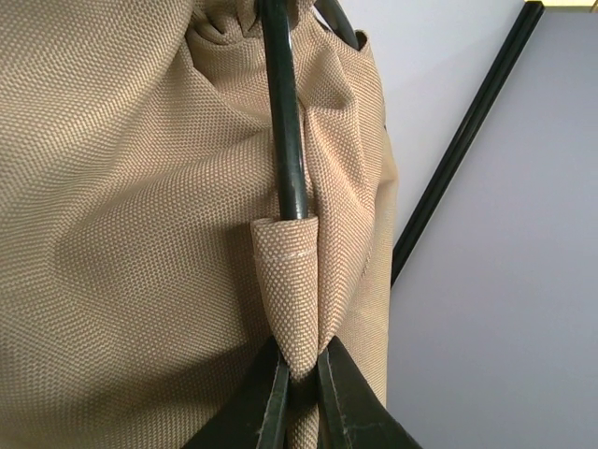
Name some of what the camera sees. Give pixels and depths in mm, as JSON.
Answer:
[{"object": "canvas pocket", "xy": [285, 271], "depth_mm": 79}]

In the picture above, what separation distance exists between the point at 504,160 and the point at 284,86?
0.751 m

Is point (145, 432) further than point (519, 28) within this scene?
No

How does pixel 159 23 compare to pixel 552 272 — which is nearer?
pixel 159 23

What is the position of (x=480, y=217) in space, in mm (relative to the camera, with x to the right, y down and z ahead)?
(361, -20, 727)

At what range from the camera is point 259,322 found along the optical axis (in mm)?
96

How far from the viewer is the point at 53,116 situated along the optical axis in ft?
0.258

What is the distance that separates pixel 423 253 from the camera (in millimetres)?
807

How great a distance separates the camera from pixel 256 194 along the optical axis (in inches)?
3.72

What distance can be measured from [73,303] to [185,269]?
0.028 m

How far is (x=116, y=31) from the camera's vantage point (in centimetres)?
8.3

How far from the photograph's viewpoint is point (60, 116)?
79mm

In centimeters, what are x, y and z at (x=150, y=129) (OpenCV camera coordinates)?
(-4.1, -2.7, 10.0)

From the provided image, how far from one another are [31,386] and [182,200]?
0.055m

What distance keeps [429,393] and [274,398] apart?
791 millimetres

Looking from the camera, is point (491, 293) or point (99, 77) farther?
point (491, 293)

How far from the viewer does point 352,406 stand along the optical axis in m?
0.058

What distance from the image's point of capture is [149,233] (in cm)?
9.2
